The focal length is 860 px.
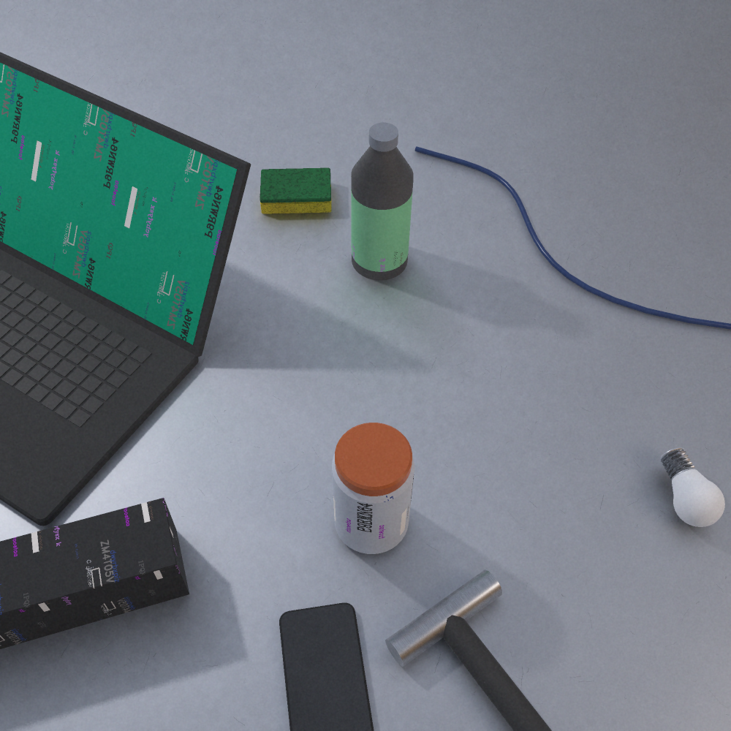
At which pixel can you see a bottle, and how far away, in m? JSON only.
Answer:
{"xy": [381, 207], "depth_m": 0.909}

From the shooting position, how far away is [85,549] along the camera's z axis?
729mm

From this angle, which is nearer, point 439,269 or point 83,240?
point 83,240

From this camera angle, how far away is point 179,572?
734 mm

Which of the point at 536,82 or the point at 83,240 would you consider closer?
the point at 83,240

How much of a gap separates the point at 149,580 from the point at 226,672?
0.104m

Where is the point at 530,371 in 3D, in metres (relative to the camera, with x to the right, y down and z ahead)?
(0.179, 0.007, 0.927)

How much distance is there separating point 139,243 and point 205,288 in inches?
3.70

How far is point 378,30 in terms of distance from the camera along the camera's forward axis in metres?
1.301

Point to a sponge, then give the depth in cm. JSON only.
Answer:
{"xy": [295, 191], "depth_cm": 105.4}

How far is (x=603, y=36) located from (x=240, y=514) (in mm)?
932

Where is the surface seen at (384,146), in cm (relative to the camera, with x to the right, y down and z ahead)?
(1.9, -22.2, 86.6)

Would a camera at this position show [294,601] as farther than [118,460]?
No

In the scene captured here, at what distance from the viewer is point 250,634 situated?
75.5 cm

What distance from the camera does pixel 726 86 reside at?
122.6cm

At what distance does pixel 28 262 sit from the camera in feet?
3.267

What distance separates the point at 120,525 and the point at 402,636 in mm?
261

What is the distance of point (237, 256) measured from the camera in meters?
1.022

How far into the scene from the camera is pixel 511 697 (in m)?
0.701
